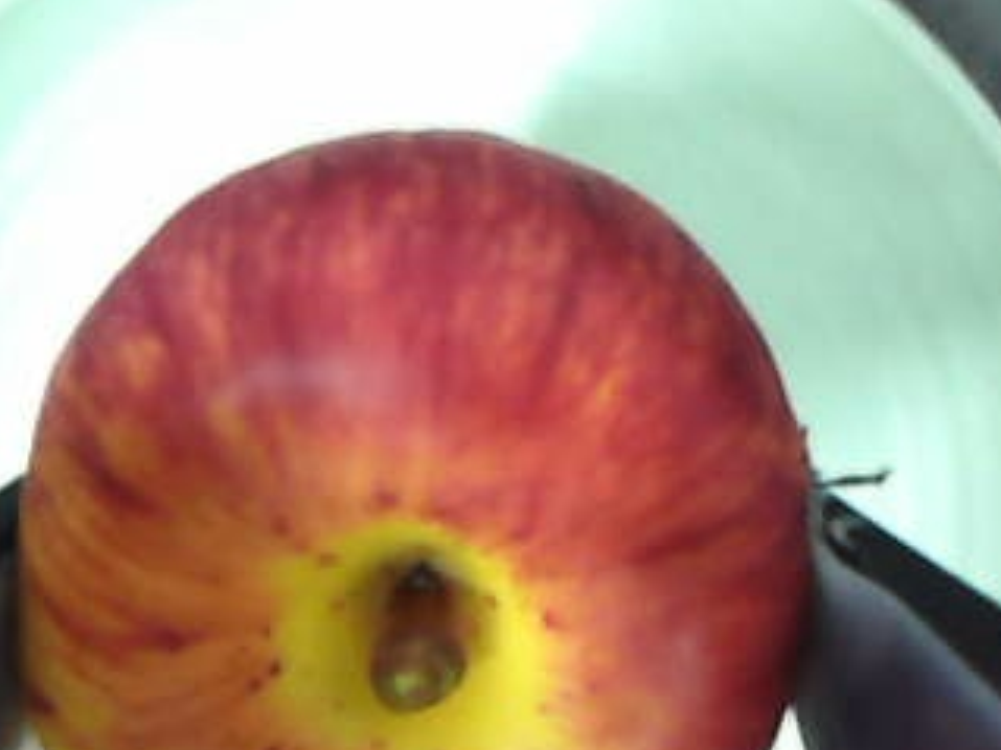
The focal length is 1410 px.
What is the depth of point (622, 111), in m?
0.22
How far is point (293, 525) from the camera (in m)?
0.10
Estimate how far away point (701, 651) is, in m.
0.11
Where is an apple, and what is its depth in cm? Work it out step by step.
Pixel: (412, 513)
Edge pixels: (23, 531), (804, 531)
Span in pixels = 804 − 23 = 781 px
Real span ≈ 6.3 cm
Depth = focal length × real span / span in pixels = 1410 × 6.3 / 781 = 11.4 cm
